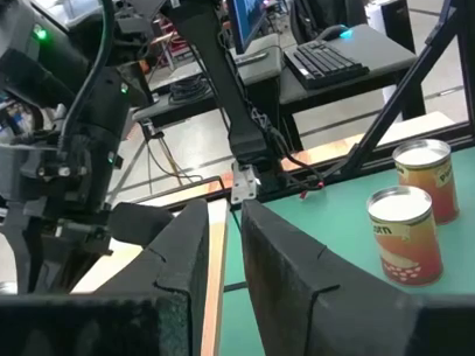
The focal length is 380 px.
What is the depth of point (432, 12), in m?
3.493
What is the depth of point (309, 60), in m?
1.151
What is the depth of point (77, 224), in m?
0.273
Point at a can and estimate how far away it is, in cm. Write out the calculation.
Position in the image: (400, 210)
Edge pixels: (396, 187), (413, 285)
Apparent span = √((413 - 396)² + (285 - 187)²) = 99 px
Physical span ≈ 11.5 cm
Distance from the camera = focal length × physical span / apparent span = 380 × 11.5 / 99 = 44.1 cm
